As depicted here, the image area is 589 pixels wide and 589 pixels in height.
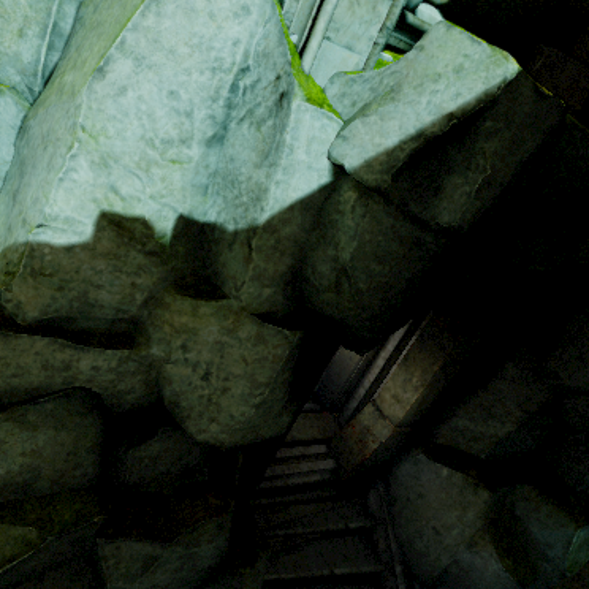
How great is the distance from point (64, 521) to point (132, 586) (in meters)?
1.15

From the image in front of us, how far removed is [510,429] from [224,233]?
20.4 ft

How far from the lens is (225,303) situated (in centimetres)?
426

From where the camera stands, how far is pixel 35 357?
3901 mm

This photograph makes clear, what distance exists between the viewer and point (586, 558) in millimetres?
8213

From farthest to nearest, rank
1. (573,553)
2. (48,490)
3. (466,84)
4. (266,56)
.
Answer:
(573,553) > (48,490) > (266,56) > (466,84)

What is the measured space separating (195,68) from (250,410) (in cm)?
291

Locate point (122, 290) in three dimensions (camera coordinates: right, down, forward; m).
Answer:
(-1.40, -0.03, 4.03)

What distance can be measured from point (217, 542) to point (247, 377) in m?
1.98

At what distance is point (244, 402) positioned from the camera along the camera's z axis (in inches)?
183

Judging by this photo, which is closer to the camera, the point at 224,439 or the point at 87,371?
the point at 87,371

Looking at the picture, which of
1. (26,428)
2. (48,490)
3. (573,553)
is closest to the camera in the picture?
(26,428)

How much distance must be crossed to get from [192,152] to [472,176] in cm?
204

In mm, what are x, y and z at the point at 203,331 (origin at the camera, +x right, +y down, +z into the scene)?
(-790, 323, 4292)

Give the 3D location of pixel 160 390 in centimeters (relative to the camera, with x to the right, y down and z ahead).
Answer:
(-125, 89, 459)

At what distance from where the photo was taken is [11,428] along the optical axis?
4005mm

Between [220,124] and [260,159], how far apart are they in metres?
0.40

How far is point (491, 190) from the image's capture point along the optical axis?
3.58 metres

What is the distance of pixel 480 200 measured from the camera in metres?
3.61

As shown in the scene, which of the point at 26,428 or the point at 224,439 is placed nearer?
the point at 26,428

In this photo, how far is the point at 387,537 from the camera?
8621mm

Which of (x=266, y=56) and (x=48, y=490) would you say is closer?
(x=266, y=56)

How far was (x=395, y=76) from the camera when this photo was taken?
3.60m
